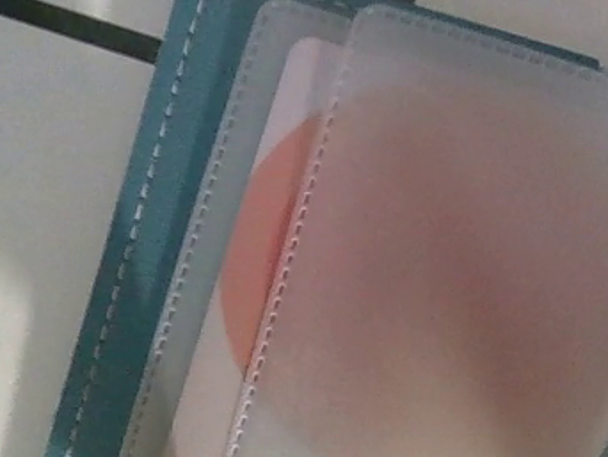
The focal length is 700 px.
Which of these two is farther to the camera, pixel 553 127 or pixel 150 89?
pixel 150 89

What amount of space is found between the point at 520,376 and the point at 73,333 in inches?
2.54

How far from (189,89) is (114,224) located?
0.071 feet

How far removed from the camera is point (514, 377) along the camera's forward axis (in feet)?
0.261

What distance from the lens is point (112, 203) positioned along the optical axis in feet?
0.348

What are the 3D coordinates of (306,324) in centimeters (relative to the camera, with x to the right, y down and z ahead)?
(0.0, 1.1, 8.3)

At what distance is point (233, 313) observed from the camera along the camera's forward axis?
0.282 feet

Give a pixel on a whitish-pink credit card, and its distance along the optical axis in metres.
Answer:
(251,269), 0.086 metres

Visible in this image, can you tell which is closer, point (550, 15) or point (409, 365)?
point (409, 365)

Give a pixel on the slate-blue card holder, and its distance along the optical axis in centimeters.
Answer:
(141, 242), 10.1 centimeters

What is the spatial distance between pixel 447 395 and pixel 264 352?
0.074 ft

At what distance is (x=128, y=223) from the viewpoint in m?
0.101

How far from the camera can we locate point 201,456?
0.087 m

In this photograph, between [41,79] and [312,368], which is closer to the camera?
[312,368]

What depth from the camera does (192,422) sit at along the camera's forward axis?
0.087 m

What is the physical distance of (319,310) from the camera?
3.26 inches

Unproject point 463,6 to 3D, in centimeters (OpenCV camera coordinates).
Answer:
(2.3, -3.2, 10.3)

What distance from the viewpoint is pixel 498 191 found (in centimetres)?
7.9
